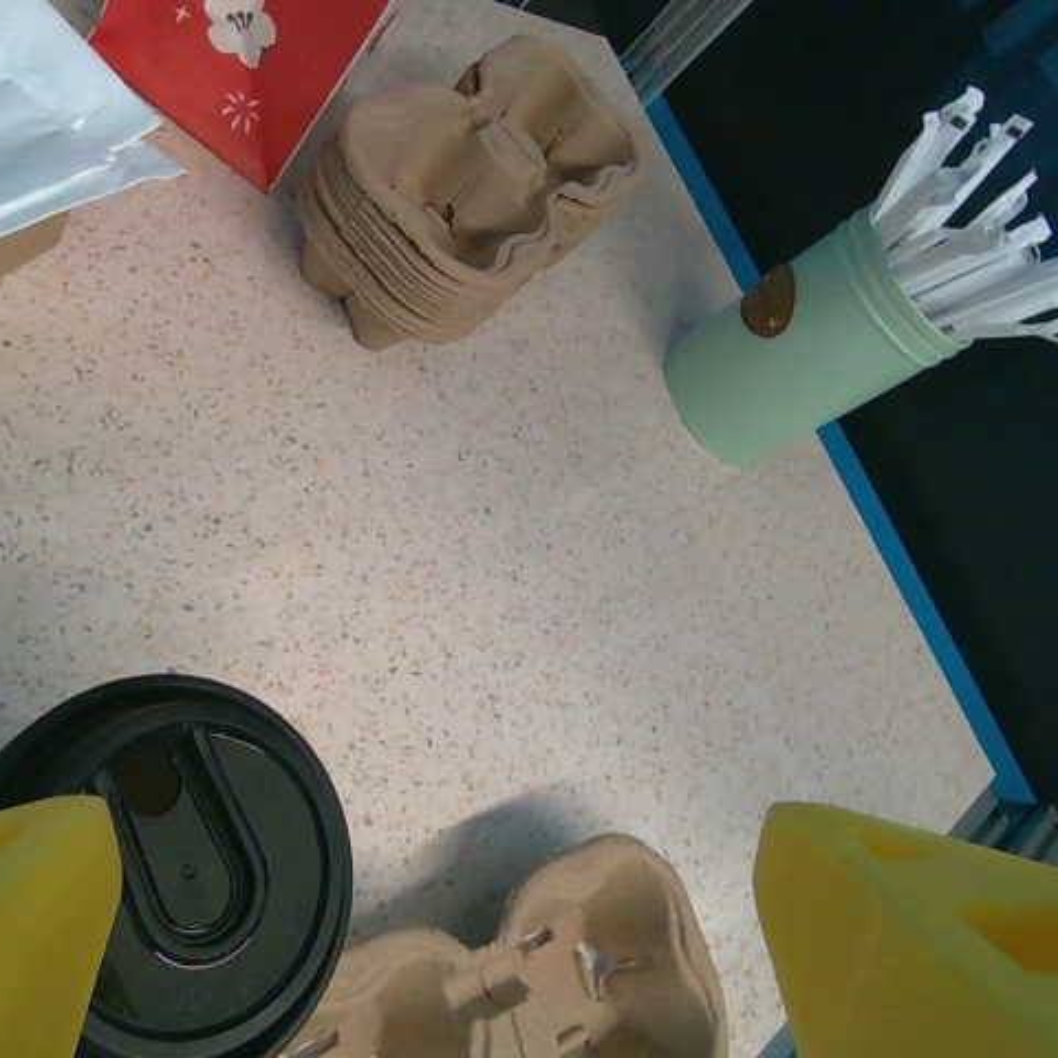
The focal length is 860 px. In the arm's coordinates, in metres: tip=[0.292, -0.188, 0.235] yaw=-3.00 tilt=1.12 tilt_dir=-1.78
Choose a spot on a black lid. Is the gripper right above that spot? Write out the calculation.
Black lid: pixel (225, 805)
Where the gripper would land: (135, 920)
Gap right in the picture ≈ 0.016 m
Gap up in the picture ≈ 0.024 m
Picture right, in the arm's axes = (cos(yaw), sin(yaw)) = (cos(-3.00), sin(-3.00)) = (-0.990, -0.141)
Picture up, in the arm's axes = (-sin(yaw), cos(yaw)) = (0.141, -0.990)
Move = gap right × picture right + gap up × picture up = 0.016 × (-0.990, -0.141) + 0.024 × (0.141, -0.990) = (-0.012, -0.026) m
Target = tip + move = (0.292, -0.188) + (-0.012, -0.026) = (0.280, -0.214) m
Length of the move = √((-0.012)² + (-0.026)²) = 0.029 m
Lined up (within 0.02 m)? 0.029 ≥ 0.02, so no
